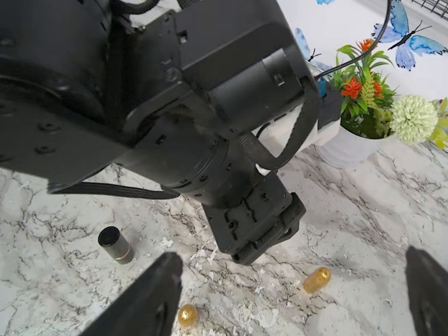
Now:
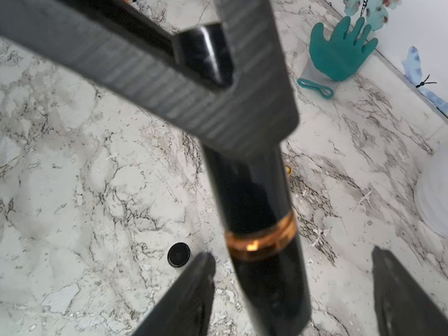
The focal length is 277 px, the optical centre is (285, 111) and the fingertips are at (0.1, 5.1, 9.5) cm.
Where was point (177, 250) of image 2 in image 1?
[105, 234]
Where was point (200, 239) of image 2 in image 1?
[133, 230]
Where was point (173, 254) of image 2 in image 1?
[102, 237]
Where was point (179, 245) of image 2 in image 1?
[108, 229]
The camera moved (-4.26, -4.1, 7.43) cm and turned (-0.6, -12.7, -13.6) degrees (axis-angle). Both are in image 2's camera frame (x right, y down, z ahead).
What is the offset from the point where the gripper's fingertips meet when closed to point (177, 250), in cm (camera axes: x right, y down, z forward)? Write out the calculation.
Same point in image 1: (105, 234)
Lens distortion: small
Without the rotation = (105, 234) rotated by (0.6, 12.7, 13.6) degrees = (163, 183)
Disparity in y = 183 - 250 = -67 px
Pixels from centre = 183 - 111 = 72 px
Depth = (focal length × move down - pixels from centre × move ahead) / disparity = (277 × (-4.1) - 72 × 7.43) / (-67) = (-1135.7 - 534.96) / (-67) = -1670.66 / (-67) = 24.9 cm
Right of the camera ≈ -9.8 cm
Down from the camera ≈ 11.7 cm
From the fingertips = (right, down, depth) - fingertips = (-9.8, 11.7, 24.9) - (0.1, 5.1, 9.5) = (-9.9, 6.6, 15.4) cm
Between the fingers? no
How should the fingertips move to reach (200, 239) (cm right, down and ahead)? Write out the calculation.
Same point in image 1: (133, 230)
Lens distortion: small
Without the rotation = (133, 230) rotated by (0.6, 12.7, 13.6) degrees = (185, 187)
Disparity in y = 187 - 239 = -52 px
Pixels from centre = 187 - 111 = 76 px
Depth = (focal length × move down - pixels from centre × move ahead) / disparity = (277 × (-4.1) - 76 × 7.43) / (-52) = (-1135.7 - 564.68) / (-52) = -1700.38 / (-52) = 32.7 cm
Right of the camera ≈ -10.1 cm
Down from the camera ≈ 14.1 cm
From the fingertips = (right, down, depth) - fingertips = (-10.1, 14.1, 32.7) - (0.1, 5.1, 9.5) = (-10.2, 9.0, 23.2) cm
Between the fingers? no
